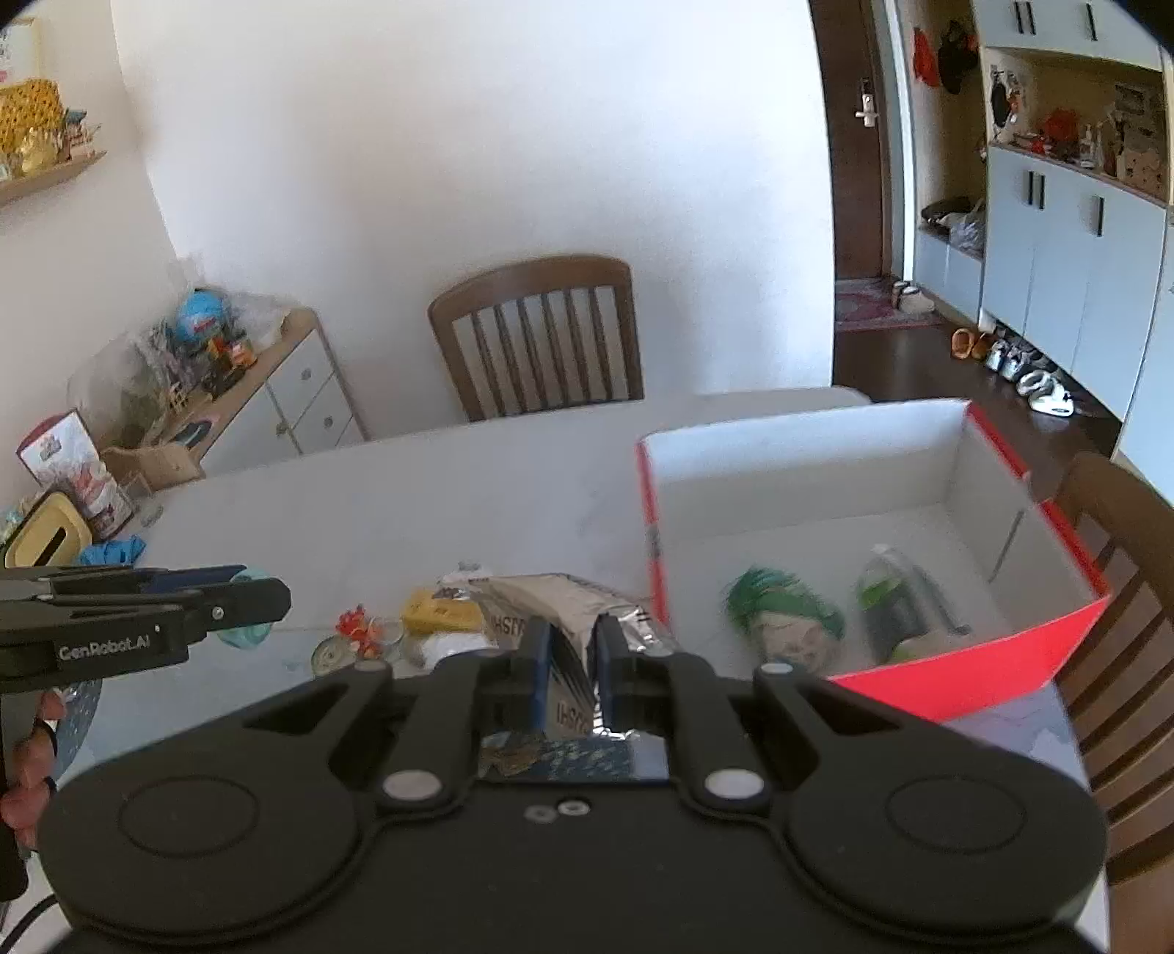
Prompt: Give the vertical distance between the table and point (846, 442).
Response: 3.2 inches.

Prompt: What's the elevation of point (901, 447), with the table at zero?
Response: 2.8 inches.

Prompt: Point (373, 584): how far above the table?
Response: 0.0 inches.

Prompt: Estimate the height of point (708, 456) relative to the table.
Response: 3.3 inches.

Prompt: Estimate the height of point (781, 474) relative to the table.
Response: 2.3 inches.

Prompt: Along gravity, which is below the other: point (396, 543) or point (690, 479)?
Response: Point (396, 543).

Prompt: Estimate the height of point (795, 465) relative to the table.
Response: 2.6 inches.

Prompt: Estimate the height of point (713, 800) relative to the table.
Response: 10.5 inches.

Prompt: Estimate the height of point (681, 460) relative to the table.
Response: 3.3 inches.

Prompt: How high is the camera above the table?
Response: 13.0 inches.

